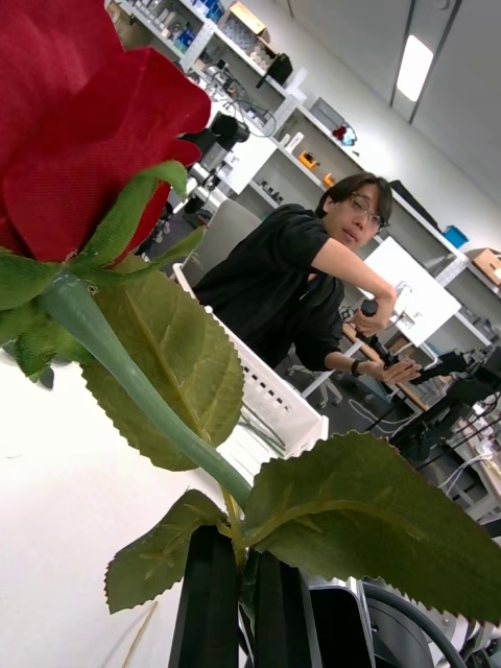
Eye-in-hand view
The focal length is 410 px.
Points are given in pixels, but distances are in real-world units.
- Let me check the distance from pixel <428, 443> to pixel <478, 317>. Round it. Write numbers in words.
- Four hundred fifty-seven centimetres
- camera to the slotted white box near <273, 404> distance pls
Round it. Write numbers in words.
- Ninety-one centimetres
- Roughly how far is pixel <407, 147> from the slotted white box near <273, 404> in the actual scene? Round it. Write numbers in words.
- Five hundred thirty-three centimetres
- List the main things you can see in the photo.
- Red rose, gripper, white basket, person, shelves
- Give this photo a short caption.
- Gripper holding a red rose in a workroom
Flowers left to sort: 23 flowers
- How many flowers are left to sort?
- 23 flowers
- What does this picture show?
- A gripper holds an artificial red rose by its stem over a white surface, while a person in a black shirt and glasses sits behind a white basket in a room lined with shelves.
